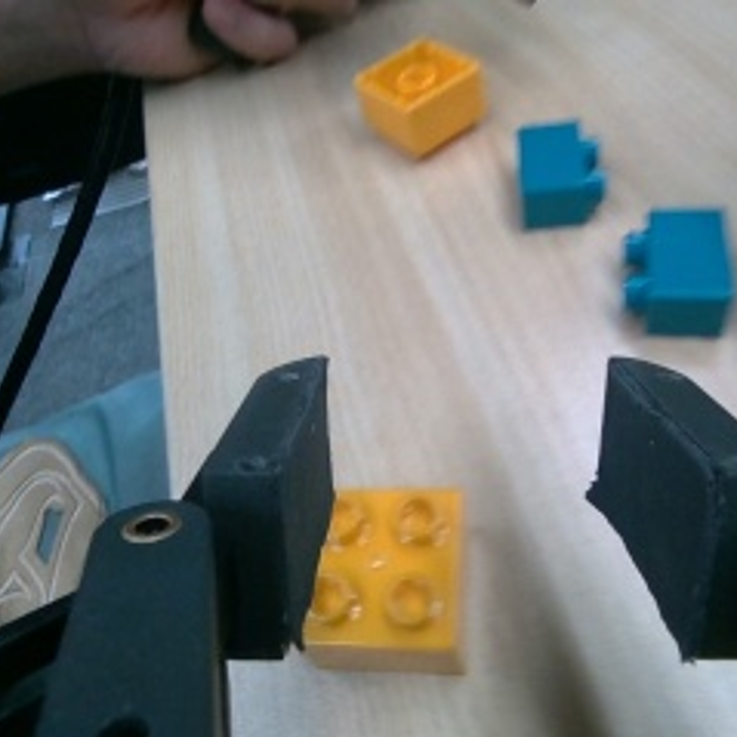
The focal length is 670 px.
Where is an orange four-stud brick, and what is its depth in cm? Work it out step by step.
Location: (387, 581)
Opposite edges: (383, 488), (383, 670)
Size in the image = 670 - 488 = 182 px
True size ~ 3.4 cm
Distance = focal length * true size / size in the image = 670 * 3.4 / 182 = 12.5 cm
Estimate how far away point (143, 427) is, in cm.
26.3
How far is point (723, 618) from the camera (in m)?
0.075
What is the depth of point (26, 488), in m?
0.257
